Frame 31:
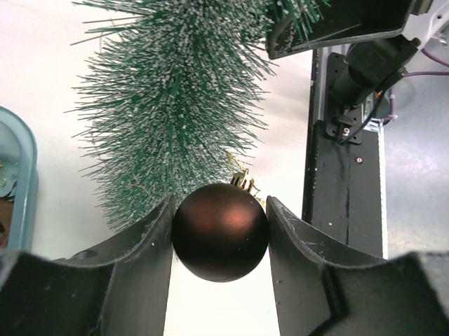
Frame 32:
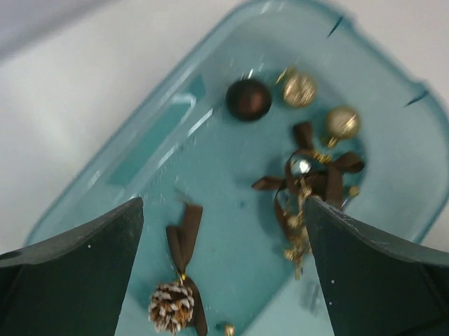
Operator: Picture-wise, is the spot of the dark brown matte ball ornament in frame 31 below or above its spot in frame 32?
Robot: Below.
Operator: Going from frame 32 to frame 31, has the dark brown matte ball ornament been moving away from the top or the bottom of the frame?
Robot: The top.
